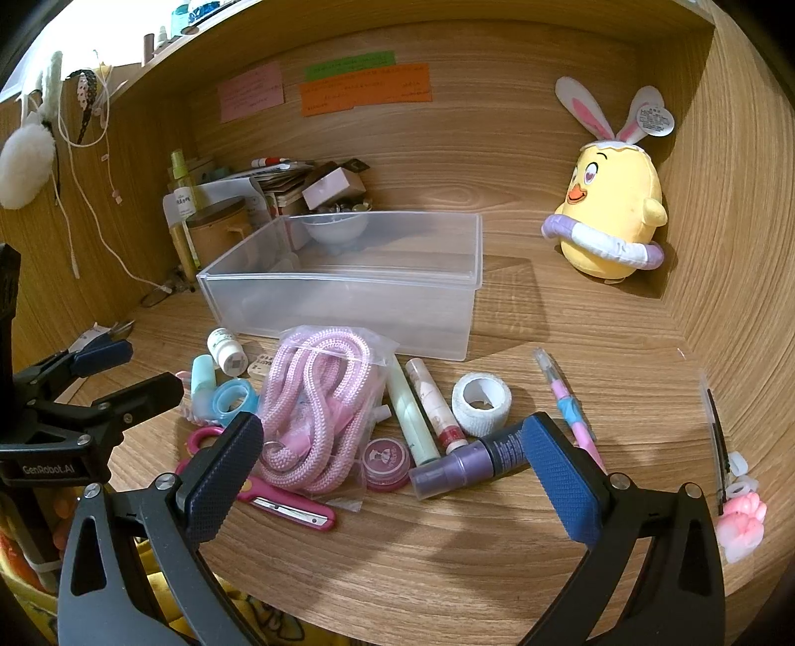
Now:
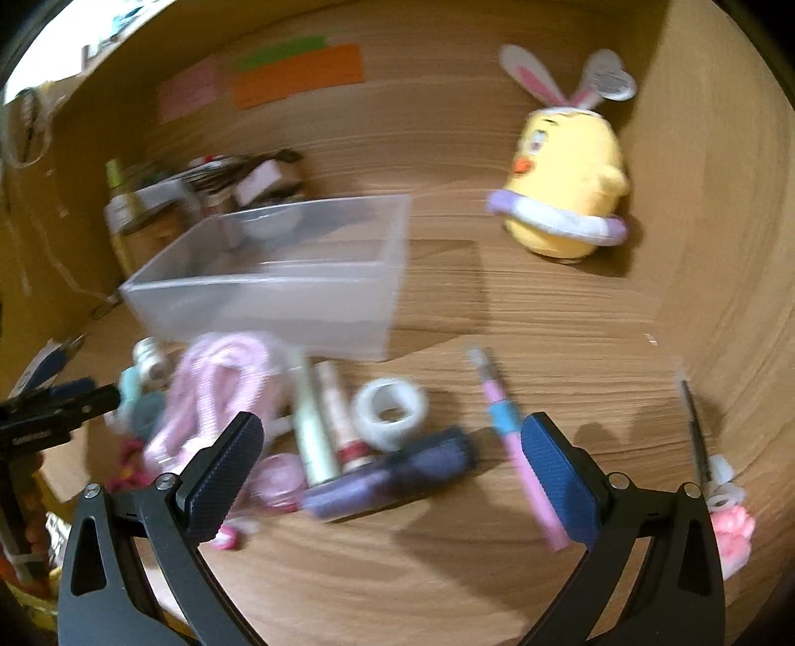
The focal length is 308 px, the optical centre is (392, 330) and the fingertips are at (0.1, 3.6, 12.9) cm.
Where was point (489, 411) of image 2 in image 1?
[556, 405]
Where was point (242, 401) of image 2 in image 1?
[349, 389]
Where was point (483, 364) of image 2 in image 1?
[548, 367]
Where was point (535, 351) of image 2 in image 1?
[588, 358]
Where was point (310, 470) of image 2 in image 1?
[413, 452]
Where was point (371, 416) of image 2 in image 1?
[466, 405]
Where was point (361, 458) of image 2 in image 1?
[459, 440]
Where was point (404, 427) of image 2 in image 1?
[494, 415]
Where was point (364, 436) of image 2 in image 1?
[461, 422]
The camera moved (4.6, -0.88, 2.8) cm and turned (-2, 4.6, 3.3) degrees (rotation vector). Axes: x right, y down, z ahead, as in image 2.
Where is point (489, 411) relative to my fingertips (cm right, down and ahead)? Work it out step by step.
Match in image 1: (556, 405)
Lens distortion: too large to triangulate
Depth by eye ≈ 18.2 cm
Right of the camera ≈ 6.1 cm
Down from the camera ≈ 5.1 cm
Offset = (right, down, depth) - fingertips = (6.1, 5.1, 18.2) - (0.1, 3.6, 12.9) = (6.0, 1.5, 5.3) cm
Between the fingers? no
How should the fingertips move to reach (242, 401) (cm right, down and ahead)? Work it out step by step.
Match in image 1: (349, 389)
Lens distortion: too large to triangulate
Depth by eye ≈ 15.7 cm
Right of the camera ≈ -8.5 cm
Down from the camera ≈ 4.1 cm
Offset = (right, down, depth) - fingertips = (-8.5, 4.1, 15.7) - (0.1, 3.6, 12.9) = (-8.6, 0.5, 2.8) cm
Between the fingers? no
